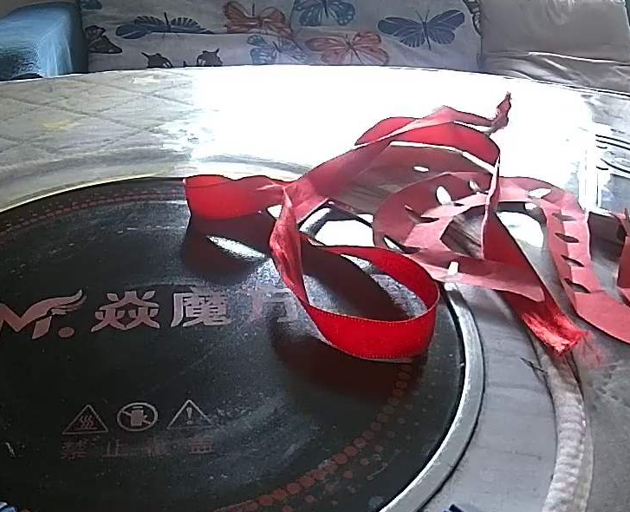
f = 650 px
measured depth of the surface at 382,63: 181.4cm
sensor-to-round black cooktop at 141,384 distance: 19.5cm
distance from camera to the remote control at 628,184: 34.1cm
real distance the surface at 259,206 to the remote control at 628,184: 21.3cm
the surface at 308,20 depth: 175.4cm
distance from camera to the surface at 133,194: 31.3cm
distance camera to the surface at 558,469: 17.5cm
